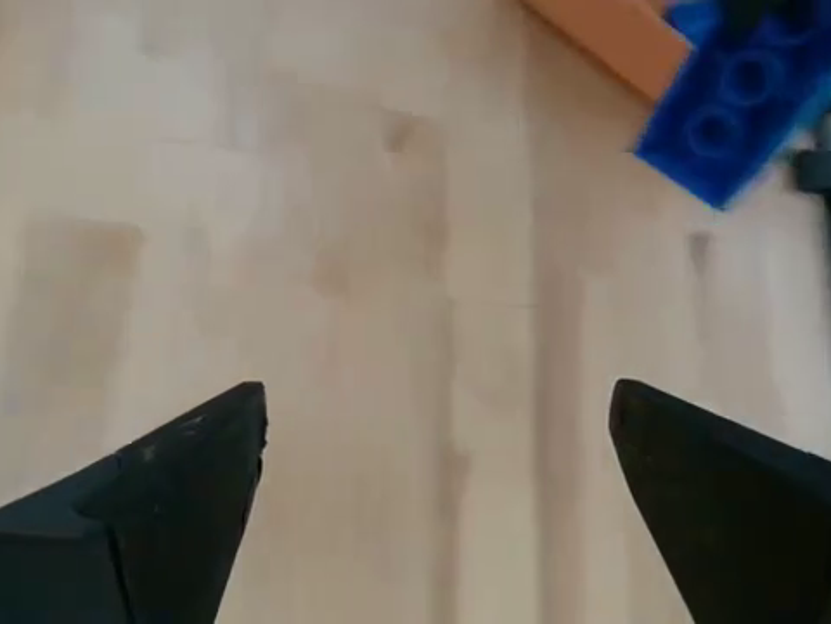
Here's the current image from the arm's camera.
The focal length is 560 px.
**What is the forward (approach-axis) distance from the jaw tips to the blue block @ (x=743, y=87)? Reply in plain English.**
5.4 cm more.

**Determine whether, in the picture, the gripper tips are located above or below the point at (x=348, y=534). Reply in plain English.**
The gripper tips appear above the point at (x=348, y=534) in the picture.

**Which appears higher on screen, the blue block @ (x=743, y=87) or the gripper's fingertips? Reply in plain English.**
In the picture, the blue block @ (x=743, y=87) appears higher than the gripper's fingertips.

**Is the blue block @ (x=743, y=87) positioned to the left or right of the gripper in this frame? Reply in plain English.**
Pretty sure it's right.

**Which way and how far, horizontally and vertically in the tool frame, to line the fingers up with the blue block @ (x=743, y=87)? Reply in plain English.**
Move the gripper 7.9 cm to the right and 6.2 cm up.

